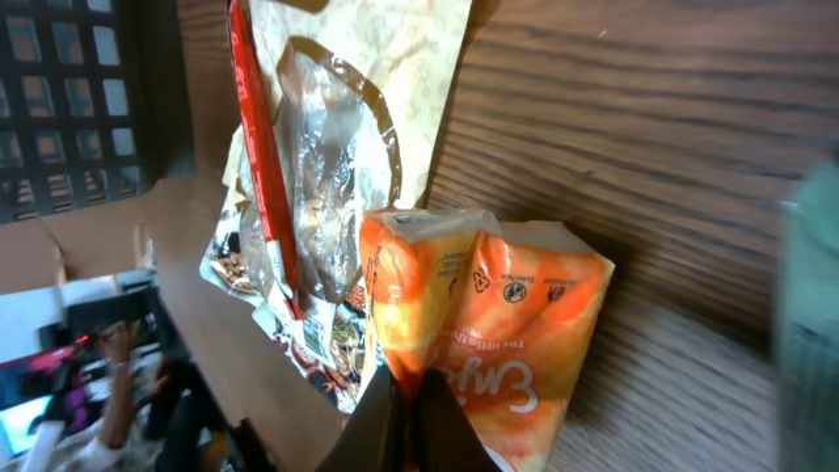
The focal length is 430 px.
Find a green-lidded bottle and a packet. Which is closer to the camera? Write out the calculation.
Green-lidded bottle: pixel (808, 289), depth ≈ 6.1 cm
Packet: pixel (488, 287), depth ≈ 8.9 cm
Comparison: 6.1 < 8.9
Closer: green-lidded bottle
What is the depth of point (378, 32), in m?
0.123
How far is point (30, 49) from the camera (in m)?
0.282
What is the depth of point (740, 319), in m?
0.086
